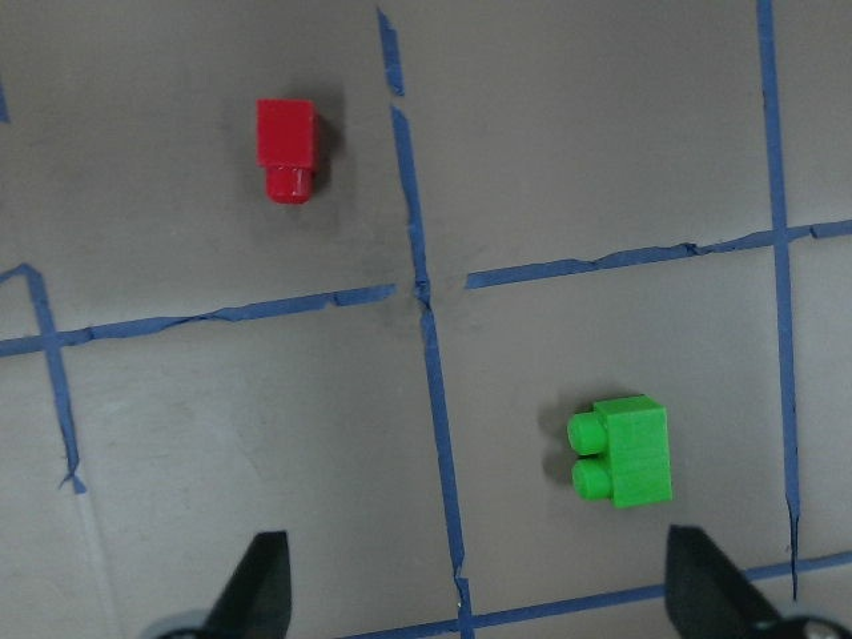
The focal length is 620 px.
<question>If you use the red block near (285, 120) as a reference, is the green block near (619, 439) on the left or the right in the photo? Format: JSON</question>
<answer>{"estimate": "right"}</answer>
<question>Should the red block near (285, 120) go down or up in the frame in order to reach the green block near (619, 439)? Format: JSON</question>
<answer>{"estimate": "down"}</answer>
